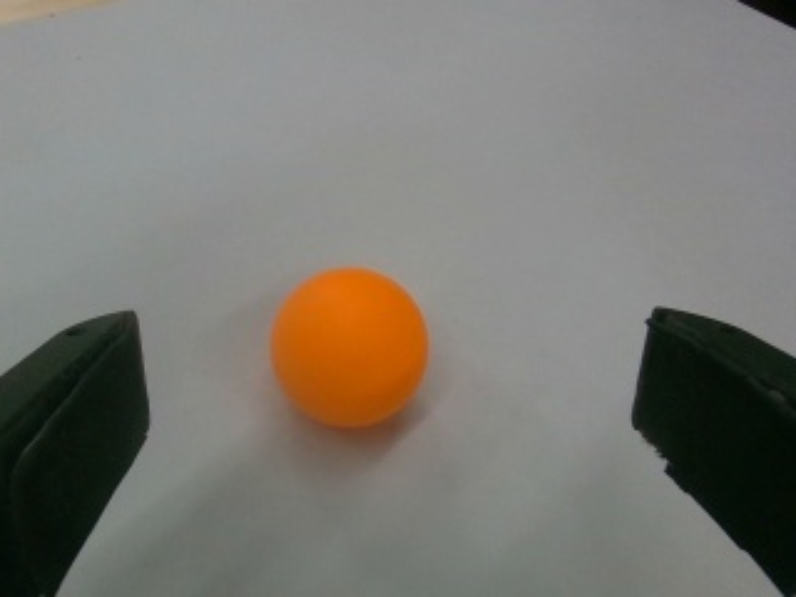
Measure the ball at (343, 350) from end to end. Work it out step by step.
True size ≈ 3.8 cm
Opposite edges: (279, 383), (421, 312)
Size in pixels = √((421 − 279)² + (383 − 312)²) = 159 px
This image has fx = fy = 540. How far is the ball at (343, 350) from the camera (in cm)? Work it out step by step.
Depth = focal length × true size ÷ size in pixels = 540 × 3.8 ÷ 159 = 12.9 cm
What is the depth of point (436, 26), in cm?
28.2
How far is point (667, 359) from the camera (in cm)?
7.2
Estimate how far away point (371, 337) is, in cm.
12.3
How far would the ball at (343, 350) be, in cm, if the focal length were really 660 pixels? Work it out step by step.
Depth = focal length × true size ÷ size in pixels = 660 × 3.8 ÷ 159 = 15.8 cm
